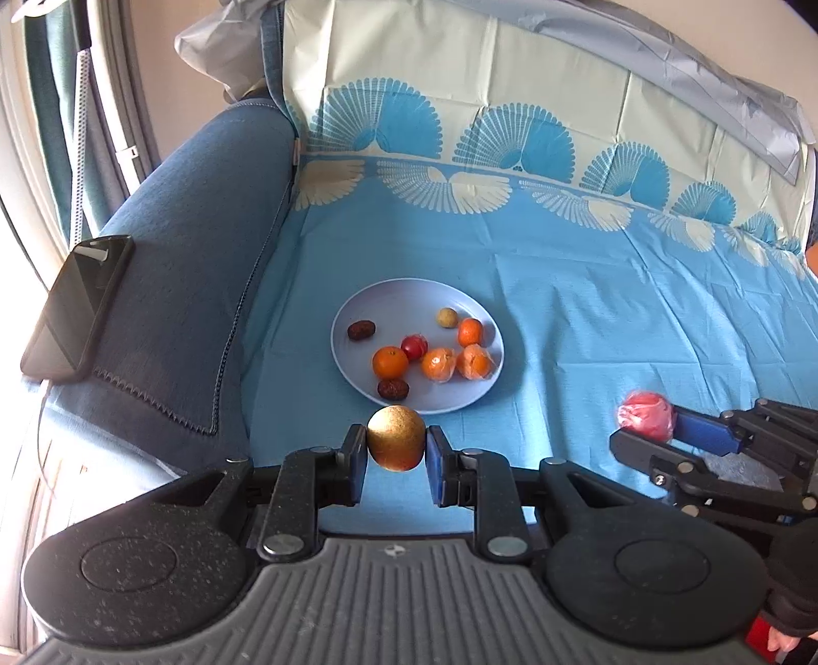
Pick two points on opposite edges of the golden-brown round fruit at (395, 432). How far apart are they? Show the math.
Actual size ~ 2.4 cm
Edge pixels: (395, 405), (395, 470)
Size in pixels = 470 - 405 = 65 px
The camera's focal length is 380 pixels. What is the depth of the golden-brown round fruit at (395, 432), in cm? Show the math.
Distance from the camera = focal length * actual size / size in pixels = 380 * 2.4 / 65 = 14.0 cm
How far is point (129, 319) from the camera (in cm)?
25.5
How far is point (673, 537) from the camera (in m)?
0.052
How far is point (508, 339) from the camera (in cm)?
46.6
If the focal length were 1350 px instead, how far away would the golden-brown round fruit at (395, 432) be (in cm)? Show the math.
Distance from the camera = focal length * actual size / size in pixels = 1350 * 2.4 / 65 = 49.8 cm
